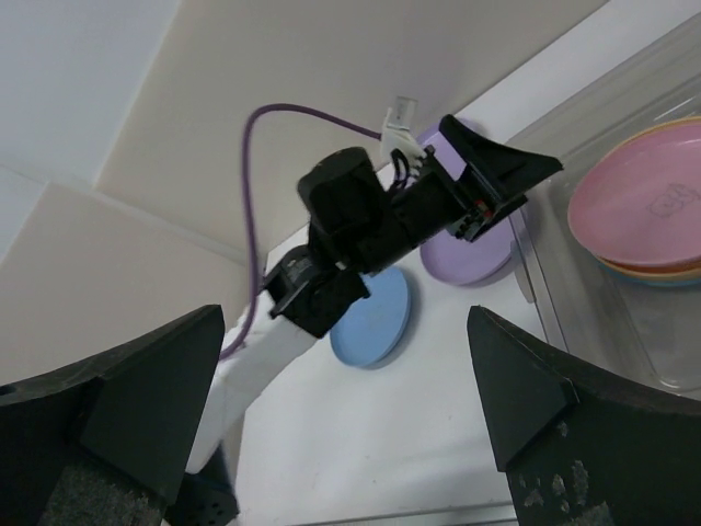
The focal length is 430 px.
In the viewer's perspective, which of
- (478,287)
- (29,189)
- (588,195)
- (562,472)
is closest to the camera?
(562,472)

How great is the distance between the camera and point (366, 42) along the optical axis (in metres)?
0.770

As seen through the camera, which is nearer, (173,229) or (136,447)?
(136,447)

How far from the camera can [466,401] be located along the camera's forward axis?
1.929 feet

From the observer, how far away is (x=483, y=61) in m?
0.805

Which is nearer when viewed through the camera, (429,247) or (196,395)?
(196,395)

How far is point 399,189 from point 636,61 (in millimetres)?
360

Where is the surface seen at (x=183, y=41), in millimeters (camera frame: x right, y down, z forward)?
(-316, -391, 761)

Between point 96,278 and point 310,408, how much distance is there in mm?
565

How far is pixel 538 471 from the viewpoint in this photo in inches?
3.54

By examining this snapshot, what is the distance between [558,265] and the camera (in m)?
0.542

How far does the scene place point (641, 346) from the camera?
461 millimetres

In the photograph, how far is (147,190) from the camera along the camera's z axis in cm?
105.9

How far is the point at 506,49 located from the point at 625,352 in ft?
1.914

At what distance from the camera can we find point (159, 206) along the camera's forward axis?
1105 millimetres

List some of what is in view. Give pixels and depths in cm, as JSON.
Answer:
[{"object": "blue plate", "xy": [372, 318], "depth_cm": 79.4}]

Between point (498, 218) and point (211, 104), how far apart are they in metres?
0.676

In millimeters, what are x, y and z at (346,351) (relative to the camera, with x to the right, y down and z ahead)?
(-25, 171, 804)
